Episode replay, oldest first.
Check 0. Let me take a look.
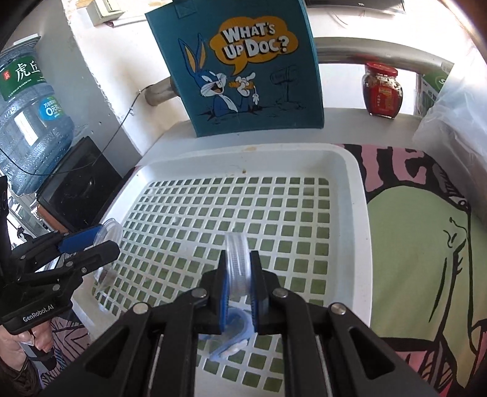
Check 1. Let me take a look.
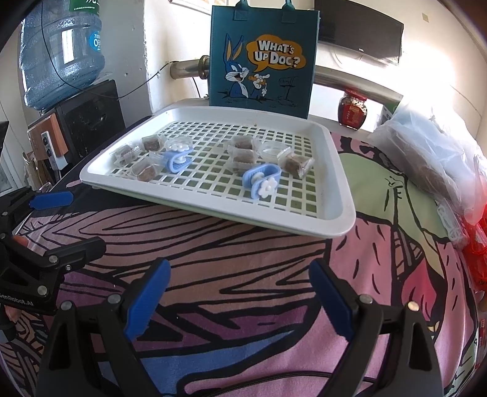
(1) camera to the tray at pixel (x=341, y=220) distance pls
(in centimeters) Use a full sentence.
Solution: Seen from the camera, the tray at pixel (x=341, y=220) lies at a depth of 14 centimeters.
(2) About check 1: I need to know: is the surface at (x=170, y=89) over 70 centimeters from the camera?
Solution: no
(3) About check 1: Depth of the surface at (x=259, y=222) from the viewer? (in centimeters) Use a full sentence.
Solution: The distance from the camera to the surface at (x=259, y=222) is 13 centimeters.
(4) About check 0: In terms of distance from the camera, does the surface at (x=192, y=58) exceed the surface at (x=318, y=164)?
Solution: yes
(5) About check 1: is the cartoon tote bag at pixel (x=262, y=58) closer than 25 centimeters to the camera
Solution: no
